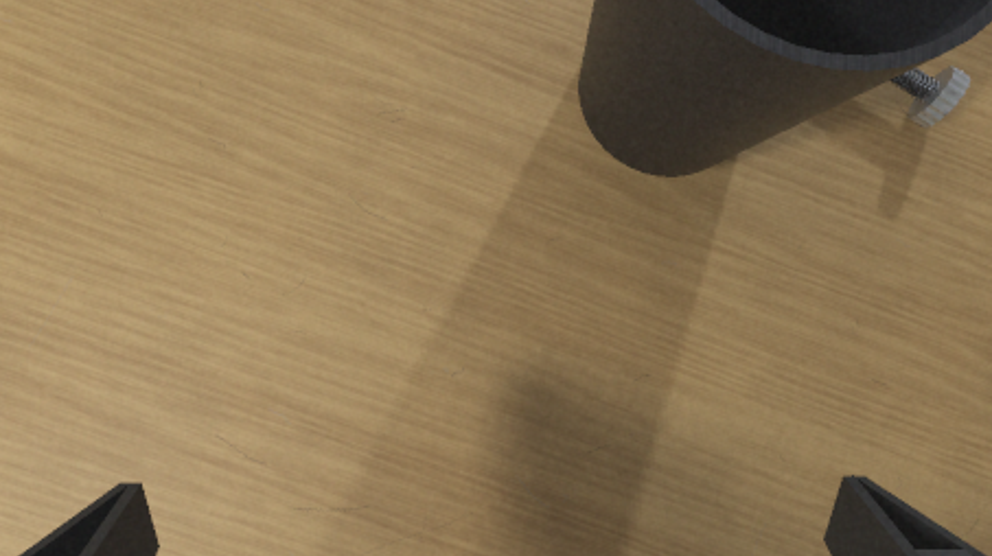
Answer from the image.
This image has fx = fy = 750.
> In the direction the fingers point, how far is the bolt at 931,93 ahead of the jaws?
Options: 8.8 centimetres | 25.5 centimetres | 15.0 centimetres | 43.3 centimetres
15.0 centimetres
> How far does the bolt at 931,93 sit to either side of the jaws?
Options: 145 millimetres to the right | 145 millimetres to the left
145 millimetres to the right
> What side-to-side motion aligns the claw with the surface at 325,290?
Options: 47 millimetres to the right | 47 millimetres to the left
47 millimetres to the left
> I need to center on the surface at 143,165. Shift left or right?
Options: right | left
left
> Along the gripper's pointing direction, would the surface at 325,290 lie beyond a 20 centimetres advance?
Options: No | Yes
No
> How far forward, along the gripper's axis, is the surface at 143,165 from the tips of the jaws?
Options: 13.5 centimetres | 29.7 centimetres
13.5 centimetres
